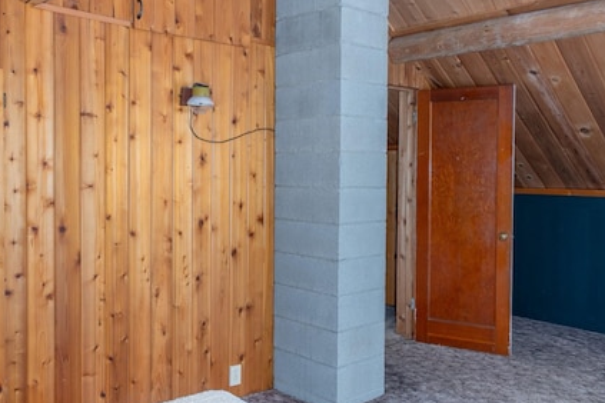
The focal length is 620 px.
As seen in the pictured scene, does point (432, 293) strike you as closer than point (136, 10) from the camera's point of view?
No

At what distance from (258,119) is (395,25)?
163 cm

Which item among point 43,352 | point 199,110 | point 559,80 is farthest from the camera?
point 559,80

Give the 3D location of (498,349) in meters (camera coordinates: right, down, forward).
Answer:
(1.42, 1.08, 4.60)

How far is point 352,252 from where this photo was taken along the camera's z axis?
341cm

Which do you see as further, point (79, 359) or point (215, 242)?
point (215, 242)

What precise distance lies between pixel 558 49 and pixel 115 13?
282cm

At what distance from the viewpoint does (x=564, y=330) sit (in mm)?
5304

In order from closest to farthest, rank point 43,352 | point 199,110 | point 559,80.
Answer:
1. point 43,352
2. point 199,110
3. point 559,80

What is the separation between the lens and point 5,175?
8.72 ft

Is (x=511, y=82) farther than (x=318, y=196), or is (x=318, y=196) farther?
(x=511, y=82)

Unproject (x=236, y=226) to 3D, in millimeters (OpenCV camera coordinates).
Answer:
(-385, 145, 3565)

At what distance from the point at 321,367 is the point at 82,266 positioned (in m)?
1.42

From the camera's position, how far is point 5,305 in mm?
2680

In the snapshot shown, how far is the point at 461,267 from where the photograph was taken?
481 centimetres

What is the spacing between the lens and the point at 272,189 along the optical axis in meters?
3.74

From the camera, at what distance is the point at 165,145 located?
3213 millimetres

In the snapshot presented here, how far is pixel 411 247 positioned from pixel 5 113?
11.0 feet

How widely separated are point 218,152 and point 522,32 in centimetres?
214

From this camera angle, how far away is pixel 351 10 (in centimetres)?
337

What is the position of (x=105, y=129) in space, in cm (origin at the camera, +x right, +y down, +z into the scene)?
(-98, -36, 298)

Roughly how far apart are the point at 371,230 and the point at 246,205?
2.42ft

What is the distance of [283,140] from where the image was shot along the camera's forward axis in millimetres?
3660
